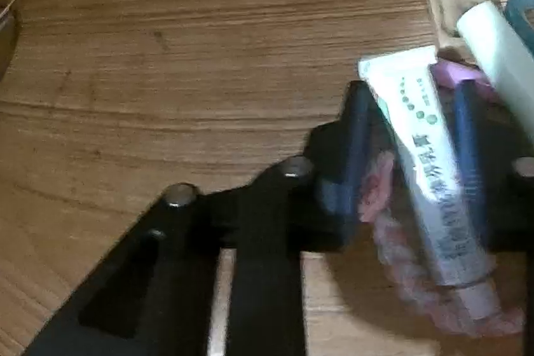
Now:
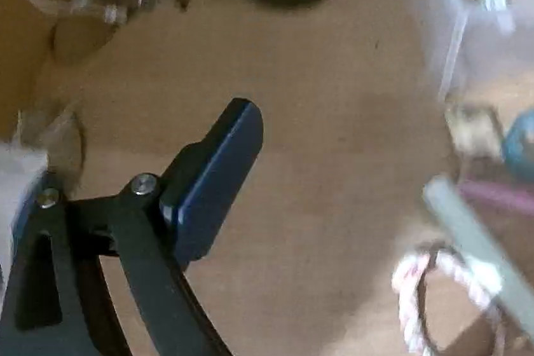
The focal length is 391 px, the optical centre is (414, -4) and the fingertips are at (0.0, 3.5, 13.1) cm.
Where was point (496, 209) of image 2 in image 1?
[492, 101]
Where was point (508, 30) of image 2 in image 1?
out of view
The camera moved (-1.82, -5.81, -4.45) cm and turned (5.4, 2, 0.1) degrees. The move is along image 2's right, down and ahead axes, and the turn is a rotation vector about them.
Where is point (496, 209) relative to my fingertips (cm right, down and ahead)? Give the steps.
In image 1: (492, 101)
Lens distortion: too large to triangulate
Estimated depth ≈ 17.5 cm
Right of the camera ≈ 4.2 cm
Down from the camera ≈ 10.9 cm
Offset = (right, down, depth) − fingertips = (4.2, 10.9, 17.5) − (0.0, 3.5, 13.1) = (4.2, 7.4, 4.4) cm
Between the fingers? no
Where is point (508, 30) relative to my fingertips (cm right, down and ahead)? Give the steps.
In image 1: out of view, so can't triangulate
Estimated depth ≈ 18.5 cm
Right of the camera = (x − centre x) × depth / focal length = (508 − 414) × 18.5 / 391 = 4.4 cm
Down from the camera = (y − centre y) × depth / focal length = (30 − (-4)) × 18.5 / 391 = 1.6 cm
Offset = (right, down, depth) − fingertips = (4.4, 1.6, 18.5) − (0.0, 3.5, 13.1) = (4.4, -1.9, 5.4) cm
Between the fingers? no
